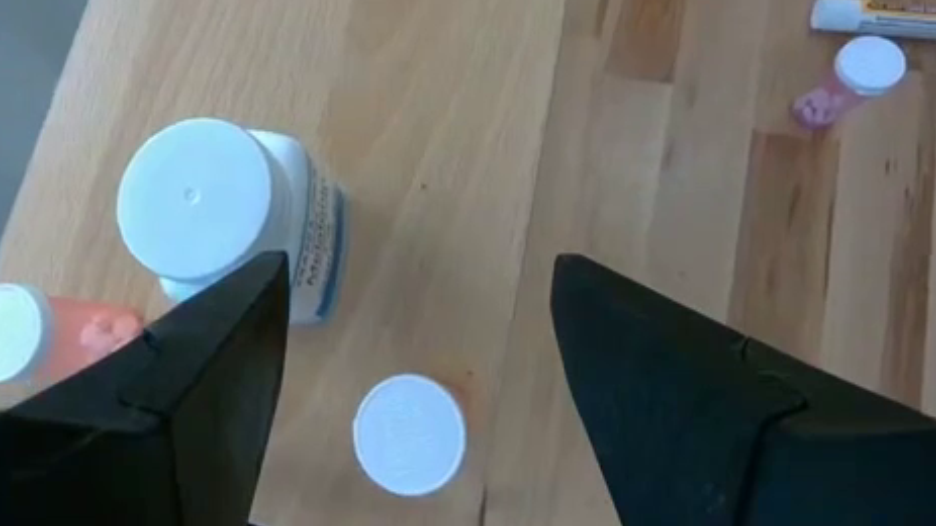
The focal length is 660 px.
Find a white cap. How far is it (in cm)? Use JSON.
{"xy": [407, 425], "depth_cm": 15.0}
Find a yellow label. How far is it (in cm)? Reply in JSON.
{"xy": [876, 7], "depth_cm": 34.9}
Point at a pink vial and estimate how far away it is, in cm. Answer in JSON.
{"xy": [870, 65], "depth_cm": 29.7}
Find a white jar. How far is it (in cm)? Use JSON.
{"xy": [229, 197], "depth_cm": 15.1}
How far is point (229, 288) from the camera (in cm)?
8.9
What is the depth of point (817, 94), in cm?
34.6
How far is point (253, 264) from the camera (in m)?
0.099
